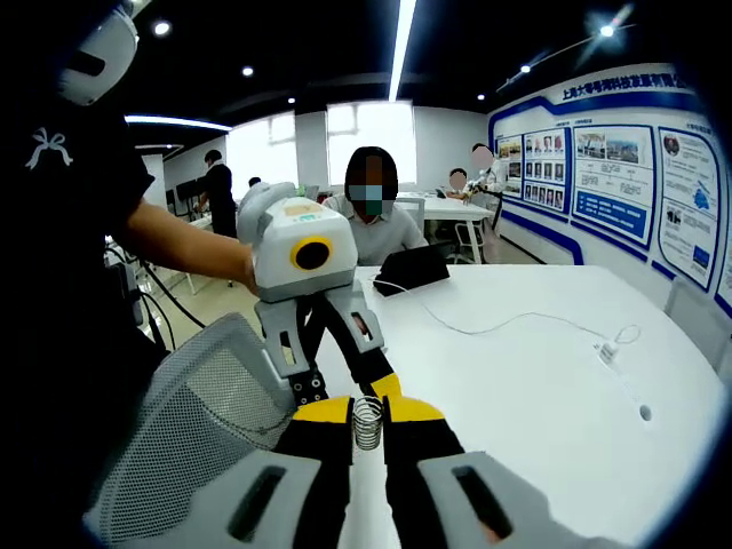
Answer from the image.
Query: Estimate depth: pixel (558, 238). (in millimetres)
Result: The depth is 2276 mm.
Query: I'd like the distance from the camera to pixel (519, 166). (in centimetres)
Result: About 287.0 cm.
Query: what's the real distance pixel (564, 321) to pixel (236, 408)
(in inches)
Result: Roughly 26.4 in in a straight line.
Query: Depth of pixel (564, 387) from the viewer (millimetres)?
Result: About 279 mm.
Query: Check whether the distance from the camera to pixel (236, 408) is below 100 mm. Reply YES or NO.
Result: NO
